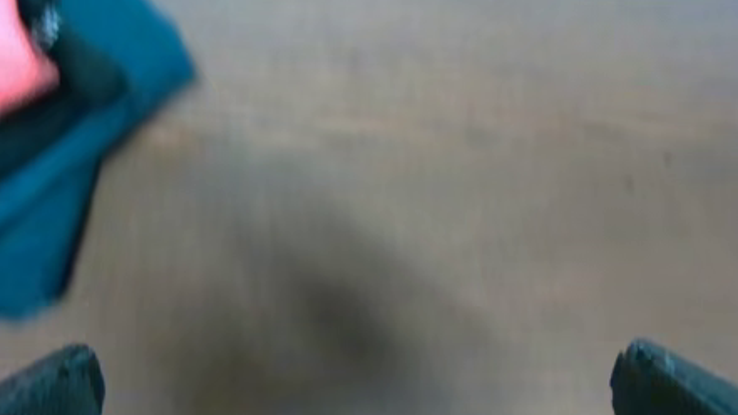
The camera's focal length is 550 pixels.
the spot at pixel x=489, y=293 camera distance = 0.279 m
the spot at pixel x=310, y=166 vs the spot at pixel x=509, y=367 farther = the spot at pixel x=310, y=166
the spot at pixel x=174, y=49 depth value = 0.299 m
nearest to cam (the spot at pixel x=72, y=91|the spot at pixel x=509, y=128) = the spot at pixel x=72, y=91
